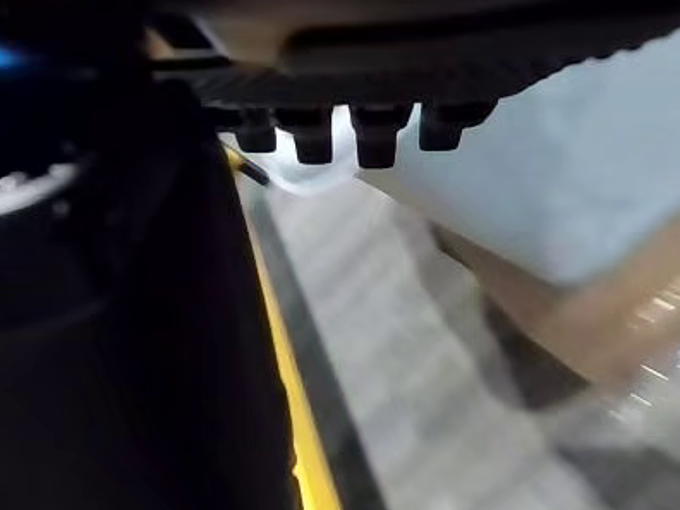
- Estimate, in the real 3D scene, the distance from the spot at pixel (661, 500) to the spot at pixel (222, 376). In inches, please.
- 24.9 inches
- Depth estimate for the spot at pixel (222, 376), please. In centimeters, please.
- 7.7 centimeters
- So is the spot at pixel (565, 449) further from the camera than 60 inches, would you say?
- no
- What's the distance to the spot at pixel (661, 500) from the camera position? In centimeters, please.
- 56.5 centimeters
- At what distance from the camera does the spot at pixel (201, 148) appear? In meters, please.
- 0.069 meters
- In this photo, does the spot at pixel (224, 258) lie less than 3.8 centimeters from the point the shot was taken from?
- no
